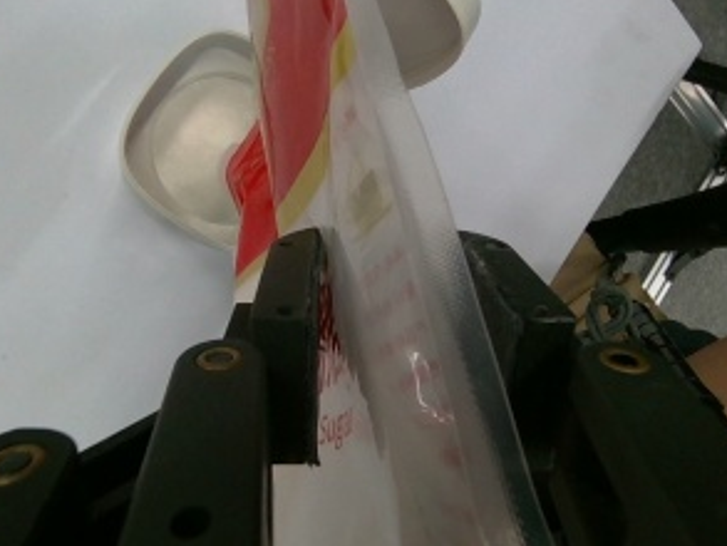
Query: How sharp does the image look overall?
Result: Somewhat soft and low resolution
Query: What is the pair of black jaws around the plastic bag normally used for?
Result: Gripping and holding objects
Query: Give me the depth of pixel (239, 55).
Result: Approx. 21.1 cm
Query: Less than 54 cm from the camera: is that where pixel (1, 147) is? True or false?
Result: True
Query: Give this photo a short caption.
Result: Gripper holding a printed plastic bag
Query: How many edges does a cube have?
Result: A cube has 12 edges.
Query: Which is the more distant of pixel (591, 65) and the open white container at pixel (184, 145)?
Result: Pixel (591, 65)
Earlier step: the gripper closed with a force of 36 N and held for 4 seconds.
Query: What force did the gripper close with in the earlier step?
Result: The gripper closed with a force of 36 N.
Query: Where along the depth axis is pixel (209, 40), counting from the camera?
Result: Approx. 19.8 cm
